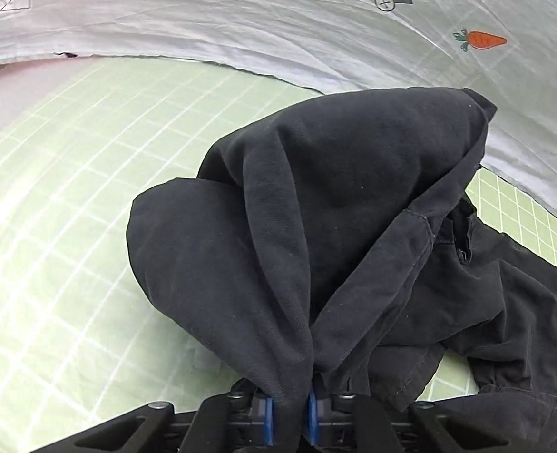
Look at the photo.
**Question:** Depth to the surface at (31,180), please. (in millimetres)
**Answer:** 308

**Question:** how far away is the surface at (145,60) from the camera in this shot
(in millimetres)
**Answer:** 457

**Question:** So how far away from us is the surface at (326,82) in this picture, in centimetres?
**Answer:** 46.8

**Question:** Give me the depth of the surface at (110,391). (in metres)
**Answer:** 0.219

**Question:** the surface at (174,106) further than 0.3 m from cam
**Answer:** yep

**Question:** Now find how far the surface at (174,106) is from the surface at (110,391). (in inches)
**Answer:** 12.9

